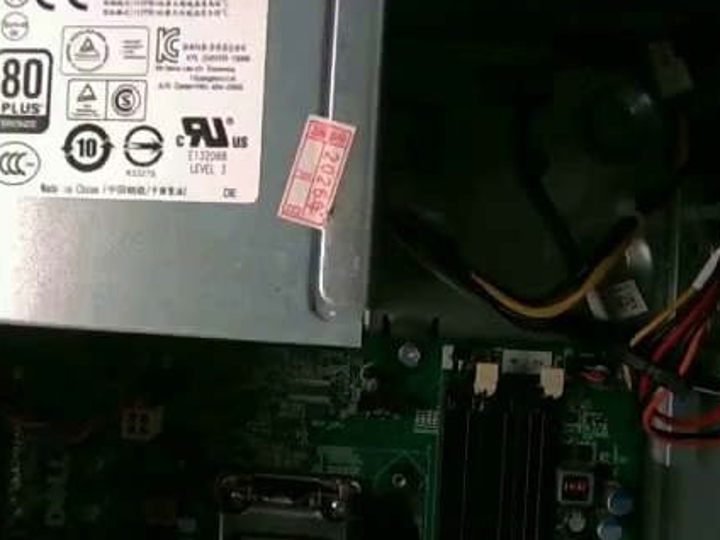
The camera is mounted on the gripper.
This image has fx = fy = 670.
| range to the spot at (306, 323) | 9.2 centimeters. |
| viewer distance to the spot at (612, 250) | 18.2 centimeters. |
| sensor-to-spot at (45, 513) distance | 23.5 centimeters. |
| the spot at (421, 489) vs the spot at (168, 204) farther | The spot at (421, 489). |
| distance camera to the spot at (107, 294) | 9.3 centimeters. |
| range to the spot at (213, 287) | 9.2 centimeters. |
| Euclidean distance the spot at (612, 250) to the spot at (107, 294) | 13.7 centimeters. |
